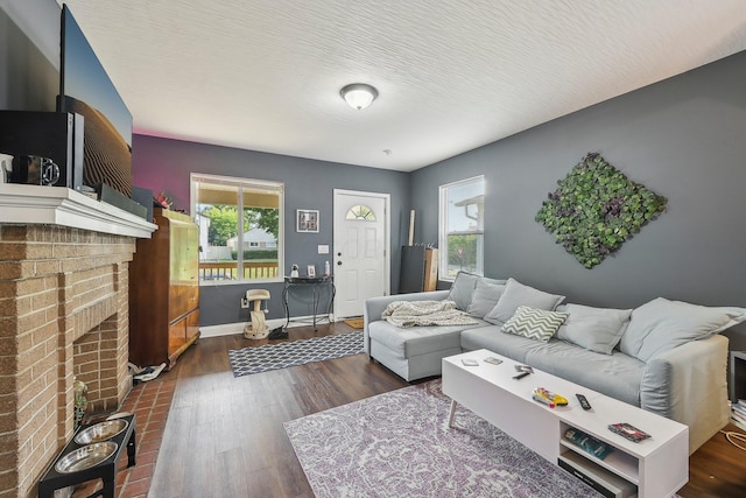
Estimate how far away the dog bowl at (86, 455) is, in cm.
144.7
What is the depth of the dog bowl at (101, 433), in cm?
164.0
